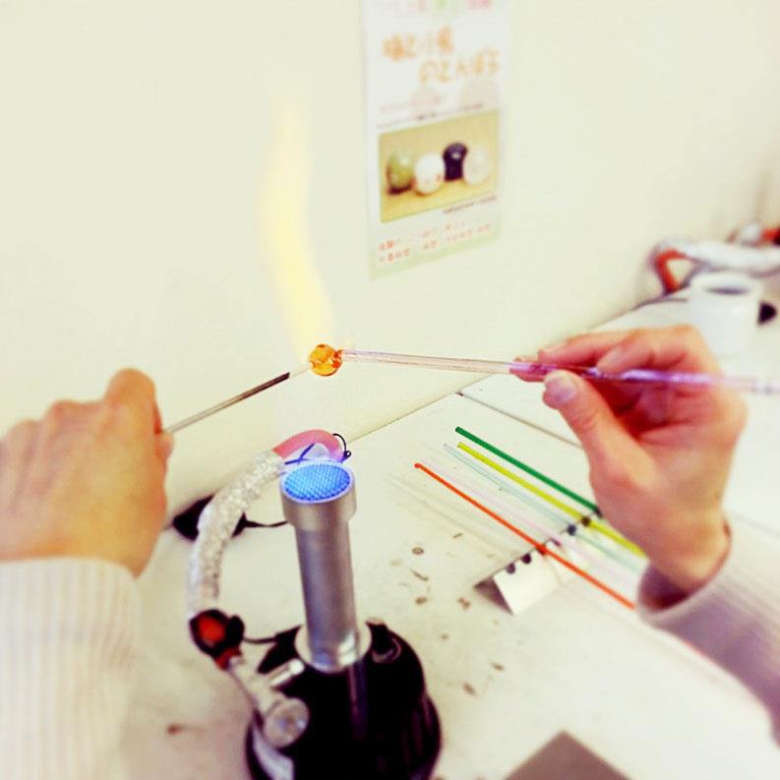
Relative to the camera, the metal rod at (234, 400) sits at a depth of 62.9cm.
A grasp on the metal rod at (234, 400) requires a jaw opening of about 0.3cm.
